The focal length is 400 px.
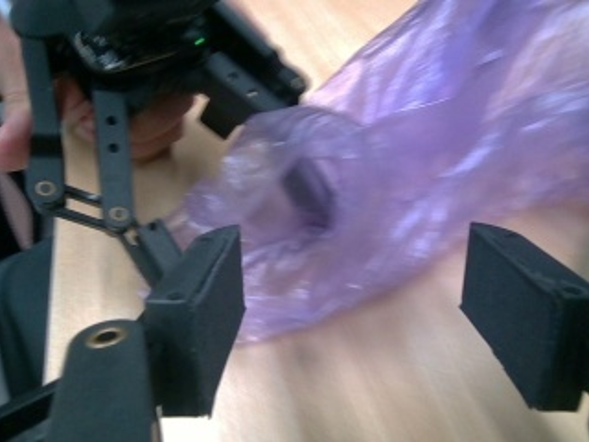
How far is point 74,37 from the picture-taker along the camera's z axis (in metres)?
0.14

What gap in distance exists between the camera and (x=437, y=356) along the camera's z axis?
14.7cm

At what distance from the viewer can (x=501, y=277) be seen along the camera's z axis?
8.1 cm

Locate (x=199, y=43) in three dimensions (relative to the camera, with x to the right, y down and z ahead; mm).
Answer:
(-37, -70, 161)

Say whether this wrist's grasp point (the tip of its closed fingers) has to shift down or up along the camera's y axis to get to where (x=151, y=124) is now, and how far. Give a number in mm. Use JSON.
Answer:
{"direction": "up", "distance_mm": 51}

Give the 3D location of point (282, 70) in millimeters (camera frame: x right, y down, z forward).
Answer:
(-5, -65, 175)

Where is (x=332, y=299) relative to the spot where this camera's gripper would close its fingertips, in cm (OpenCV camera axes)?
(0.0, 2.6, 5.2)

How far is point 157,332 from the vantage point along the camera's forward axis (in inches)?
2.65

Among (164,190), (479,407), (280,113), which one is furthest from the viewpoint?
(164,190)

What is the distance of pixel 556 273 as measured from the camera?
0.07 m

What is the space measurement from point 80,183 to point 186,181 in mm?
58

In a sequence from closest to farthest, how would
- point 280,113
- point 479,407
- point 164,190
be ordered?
1. point 479,407
2. point 280,113
3. point 164,190

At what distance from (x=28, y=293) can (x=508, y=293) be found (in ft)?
0.90

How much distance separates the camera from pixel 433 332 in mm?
154

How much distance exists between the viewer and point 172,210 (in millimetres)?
209

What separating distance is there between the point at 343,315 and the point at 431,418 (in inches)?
1.91

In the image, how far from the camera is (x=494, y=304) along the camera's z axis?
0.08 meters

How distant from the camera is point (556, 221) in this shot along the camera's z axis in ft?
0.63

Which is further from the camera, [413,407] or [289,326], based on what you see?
[289,326]

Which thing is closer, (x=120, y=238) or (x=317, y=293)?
(x=120, y=238)

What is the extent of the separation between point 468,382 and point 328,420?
52mm

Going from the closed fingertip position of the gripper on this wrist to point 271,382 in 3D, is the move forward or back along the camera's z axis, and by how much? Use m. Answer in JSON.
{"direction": "forward", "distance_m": 0.033}

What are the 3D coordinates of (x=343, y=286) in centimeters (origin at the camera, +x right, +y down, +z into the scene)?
(2.1, 2.7, 16.7)

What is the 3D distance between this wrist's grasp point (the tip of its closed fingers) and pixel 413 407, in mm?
67

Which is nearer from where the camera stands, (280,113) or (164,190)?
(280,113)

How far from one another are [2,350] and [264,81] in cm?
20.2
